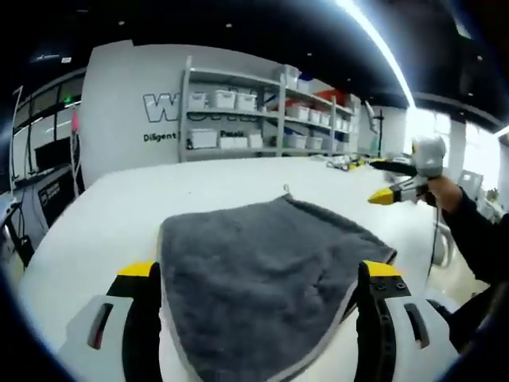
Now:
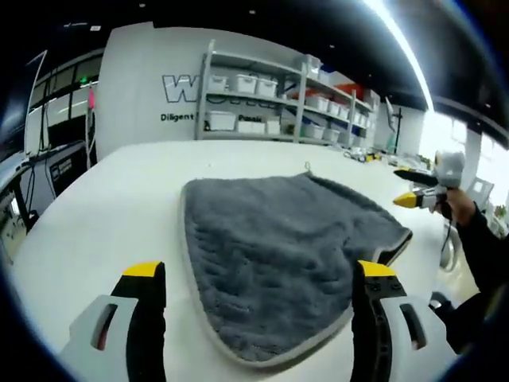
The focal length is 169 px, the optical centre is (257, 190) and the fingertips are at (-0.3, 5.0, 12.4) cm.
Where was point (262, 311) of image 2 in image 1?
[237, 351]
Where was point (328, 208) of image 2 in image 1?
[305, 237]
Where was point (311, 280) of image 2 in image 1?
[283, 321]
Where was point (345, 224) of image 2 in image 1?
[322, 257]
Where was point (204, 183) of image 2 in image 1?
[181, 219]
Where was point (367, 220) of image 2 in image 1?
[347, 247]
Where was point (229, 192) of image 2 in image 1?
[205, 228]
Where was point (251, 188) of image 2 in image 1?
[228, 220]
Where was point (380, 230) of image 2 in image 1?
[361, 254]
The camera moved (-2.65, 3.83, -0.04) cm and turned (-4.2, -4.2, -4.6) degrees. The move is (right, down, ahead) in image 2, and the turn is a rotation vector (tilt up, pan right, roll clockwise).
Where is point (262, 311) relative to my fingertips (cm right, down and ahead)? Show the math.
In image 1: (237, 351)
Lens distortion: too large to triangulate
Depth ~ 11.0 cm
Right of the camera ~ 0.4 cm
Down from the camera ~ 9.6 cm
From the fingertips = (right, down, depth) - fingertips = (0.4, 9.6, 11.0) - (-0.3, 5.0, 12.4) = (0.7, 4.6, -1.4) cm
Is that point where the fingertips would close? no
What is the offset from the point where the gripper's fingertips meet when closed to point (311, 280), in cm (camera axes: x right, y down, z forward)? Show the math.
In image 1: (283, 321)
Lens distortion: too large to triangulate
Depth ~ 14.4 cm
Right of the camera ~ 5.4 cm
Down from the camera ~ 8.9 cm
From the fingertips = (right, down, depth) - fingertips = (5.4, 8.9, 14.4) - (-0.3, 5.0, 12.4) = (5.7, 3.9, 2.0) cm
Is that point where the fingertips would close? no
